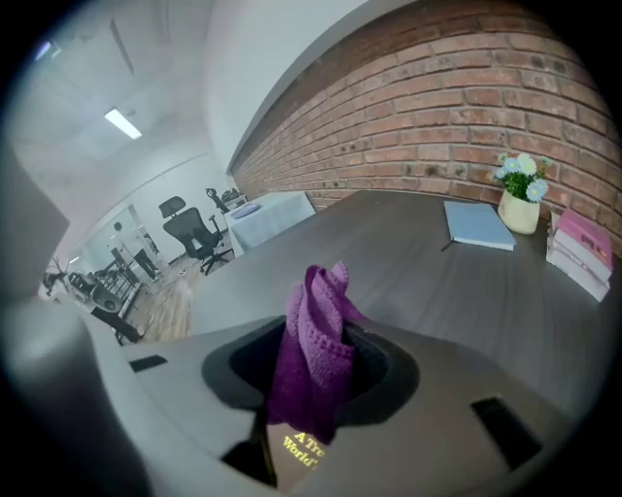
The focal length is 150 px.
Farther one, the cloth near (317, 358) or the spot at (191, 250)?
spot at (191, 250)
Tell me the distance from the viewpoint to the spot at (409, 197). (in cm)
46.2
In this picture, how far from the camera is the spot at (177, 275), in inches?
95.4
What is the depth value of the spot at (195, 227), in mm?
1600
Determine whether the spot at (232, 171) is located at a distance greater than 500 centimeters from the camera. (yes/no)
No
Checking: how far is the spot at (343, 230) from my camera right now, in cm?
40.1
